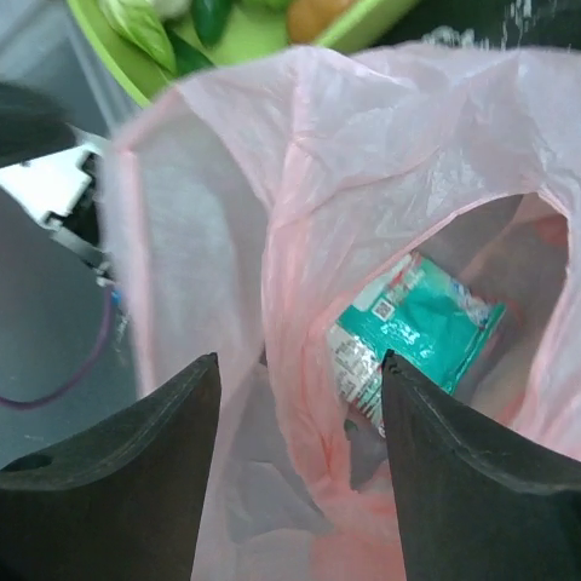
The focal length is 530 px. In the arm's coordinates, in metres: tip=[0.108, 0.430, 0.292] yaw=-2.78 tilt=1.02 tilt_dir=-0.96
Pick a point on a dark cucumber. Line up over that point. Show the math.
Dark cucumber: at (210, 23)
Where the gripper would land: (426, 353)
Offset right in the picture ≈ -0.174 m
Offset up in the picture ≈ 0.288 m
Picture right, in the arm's axes = (cos(yaw), sin(yaw)) = (cos(-2.78), sin(-2.78)) = (-0.935, -0.354)
Picture up, in the arm's axes = (-sin(yaw), cos(yaw)) = (0.354, -0.935)
Move = offset right * picture right + offset up * picture up = -0.174 * (-0.935, -0.354) + 0.288 * (0.354, -0.935) = (0.265, -0.208) m
Goal = tip + move = (0.108, 0.430) + (0.265, -0.208) = (0.373, 0.222) m
Distance to move = sqrt(0.265^2 + (-0.208)^2) = 0.337 m
Already lined up (within 0.02 m)? 0.337 >= 0.02, so no
